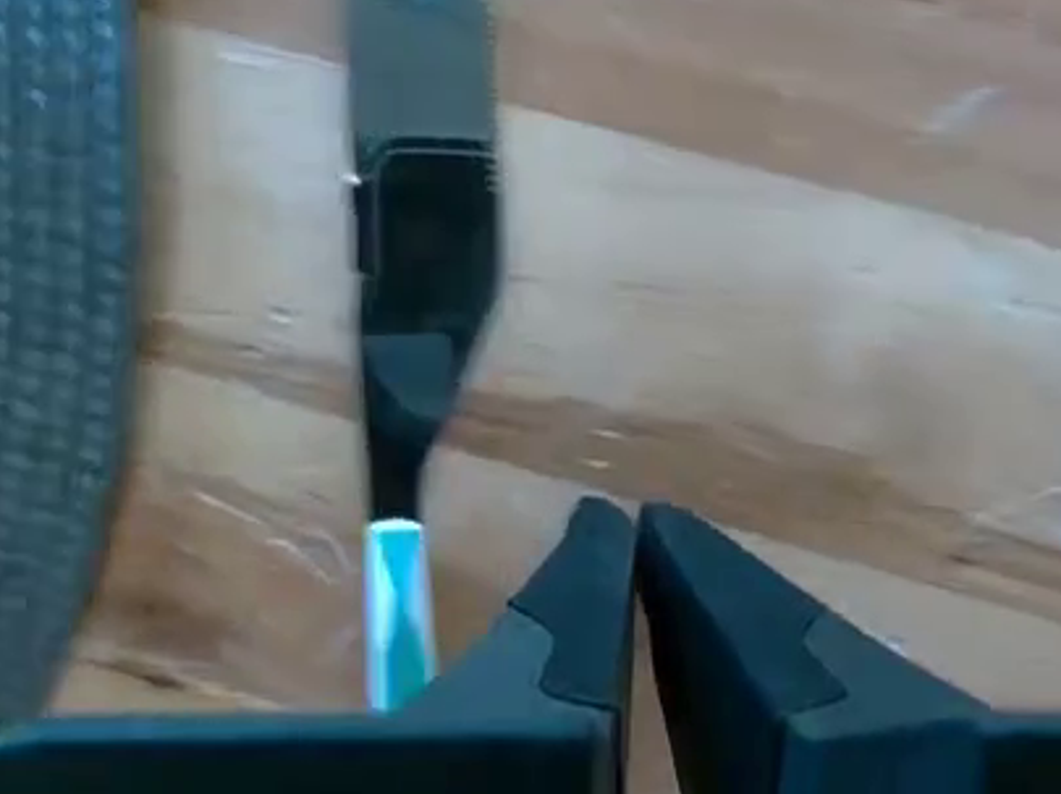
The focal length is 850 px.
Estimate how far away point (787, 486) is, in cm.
10.7
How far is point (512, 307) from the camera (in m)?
0.107
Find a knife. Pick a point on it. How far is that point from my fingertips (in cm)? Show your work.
Where the fingertips would meet: at (653, 538), depth ≈ 10.9 cm
Knife: at (417, 14), depth ≈ 10.2 cm
Ahead = object depth − fingertip depth = 10.2 − 10.9 = -0.7 cm
Right of the fingertips ≈ -2.9 cm
Down from the fingertips ≈ -6.4 cm
Straight-line distance = √(ahead² + right² + down²) = √((-0.7)² + (-2.9)² + (-6.4)²) = 7.1 cm
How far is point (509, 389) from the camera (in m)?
0.109
